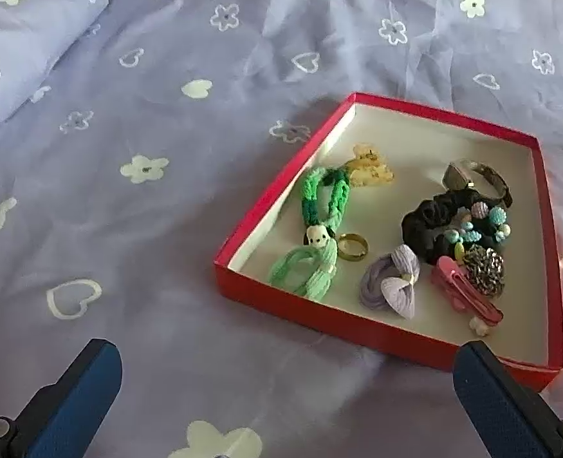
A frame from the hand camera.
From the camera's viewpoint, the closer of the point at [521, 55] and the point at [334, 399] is the point at [334, 399].
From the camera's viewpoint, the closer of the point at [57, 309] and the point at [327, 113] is the point at [57, 309].
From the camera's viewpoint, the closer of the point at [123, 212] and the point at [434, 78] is the point at [123, 212].
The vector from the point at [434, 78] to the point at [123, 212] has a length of 406 mm.
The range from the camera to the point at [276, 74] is 469 mm.
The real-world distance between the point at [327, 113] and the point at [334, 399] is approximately 313 mm.
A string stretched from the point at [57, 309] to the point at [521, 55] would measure 645 mm.
